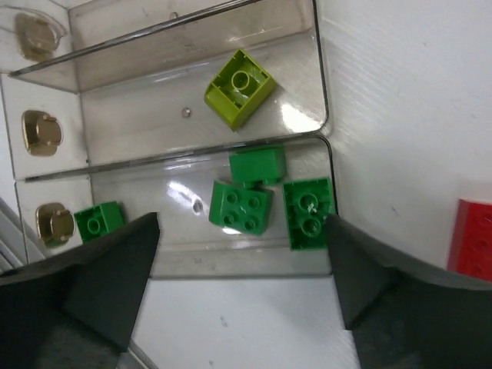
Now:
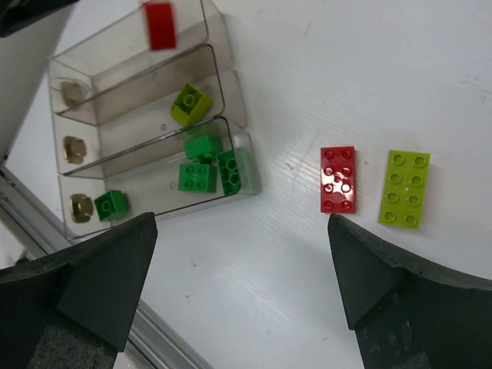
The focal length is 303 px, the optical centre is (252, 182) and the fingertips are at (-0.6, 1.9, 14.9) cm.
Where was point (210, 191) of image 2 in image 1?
[263, 231]
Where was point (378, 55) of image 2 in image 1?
out of view
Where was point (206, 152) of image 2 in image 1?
[268, 178]
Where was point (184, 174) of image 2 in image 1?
[225, 202]
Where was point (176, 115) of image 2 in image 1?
[215, 102]
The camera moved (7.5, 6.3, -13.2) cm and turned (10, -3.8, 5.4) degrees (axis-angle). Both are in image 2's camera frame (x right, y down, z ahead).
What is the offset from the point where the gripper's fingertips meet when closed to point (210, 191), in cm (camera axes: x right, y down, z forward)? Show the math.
In image 1: (263, 231)
Lens distortion: small
Without the rotation = (263, 231) rotated by (-10, 3.8, -5.4) degrees = (292, 285)
Parallax in y = 285 − 191 = 94 px
Pixels from centre = 285 − 182 = 103 px
Depth = (focal length × move down − pixels from centre × move ahead) ÷ parallax = (303 × 6.3 − 103 × (-13.2)) ÷ 94 = (1908.9 − (-1359.6)) ÷ 94 = 3268.5 ÷ 94 = 34.8 cm
Right of the camera = (x − centre x) × depth ÷ focal length = (210 − 252) × 34.8 ÷ 303 = -4.8 cm
Down from the camera = (y − centre y) × depth ÷ focal length = (191 − 182) × 34.8 ÷ 303 = 1.0 cm
Offset = (right, down, depth) − fingertips = (-4.8, 1.0, 34.8) − (-0.6, 1.9, 14.9) = (-4.2, -0.9, 19.9) cm
Would closing now pinch that exact spot? no
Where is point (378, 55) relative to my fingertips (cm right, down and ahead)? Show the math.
In image 1: out of view, so can't triangulate
Depth ≈ 30.1 cm
Right of the camera ≈ 12.7 cm
Down from the camera ≈ -12.7 cm
Offset = (right, down, depth) − fingertips = (12.7, -12.7, 30.1) − (-0.6, 1.9, 14.9) = (13.3, -14.6, 15.2) cm
Would closing now pinch that exact spot? no
